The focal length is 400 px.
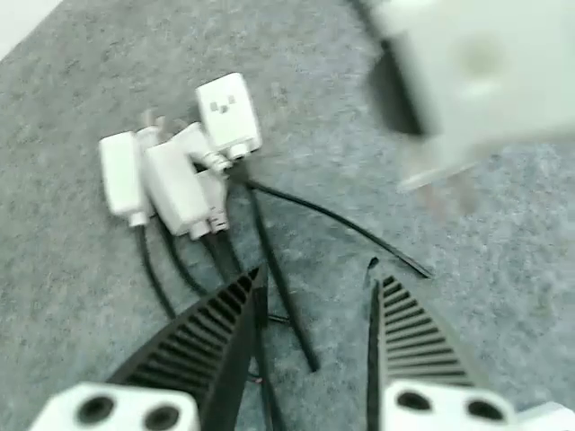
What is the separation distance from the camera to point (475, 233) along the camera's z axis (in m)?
0.21

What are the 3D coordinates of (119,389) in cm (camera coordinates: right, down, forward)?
(-3.0, 3.2, 7.4)

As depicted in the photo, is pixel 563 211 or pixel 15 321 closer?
pixel 563 211

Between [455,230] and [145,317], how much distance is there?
180mm

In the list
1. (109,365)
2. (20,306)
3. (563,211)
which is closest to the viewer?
(563,211)

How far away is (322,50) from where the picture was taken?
266 millimetres

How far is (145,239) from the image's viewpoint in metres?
0.25

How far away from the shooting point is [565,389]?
0.593 feet

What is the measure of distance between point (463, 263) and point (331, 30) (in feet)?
0.56

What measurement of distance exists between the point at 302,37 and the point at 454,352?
0.784 ft

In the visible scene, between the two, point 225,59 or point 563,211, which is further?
point 225,59

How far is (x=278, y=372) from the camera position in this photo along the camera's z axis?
8.33 inches

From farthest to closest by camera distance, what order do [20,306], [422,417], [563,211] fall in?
[20,306], [563,211], [422,417]

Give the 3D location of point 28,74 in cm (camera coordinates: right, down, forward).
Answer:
(-20.9, -11.3, 32.7)

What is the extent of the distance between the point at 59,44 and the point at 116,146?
0.509ft

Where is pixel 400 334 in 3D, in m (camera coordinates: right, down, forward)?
(0.026, 0.027, 0.093)

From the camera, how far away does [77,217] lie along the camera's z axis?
27.1 cm

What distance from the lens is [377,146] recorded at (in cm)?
23.7

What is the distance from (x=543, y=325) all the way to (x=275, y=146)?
0.17 meters

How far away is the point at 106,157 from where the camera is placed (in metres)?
0.24

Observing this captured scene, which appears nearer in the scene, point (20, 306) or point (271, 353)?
point (271, 353)

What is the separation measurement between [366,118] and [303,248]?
87 mm

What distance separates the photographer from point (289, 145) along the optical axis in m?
0.25
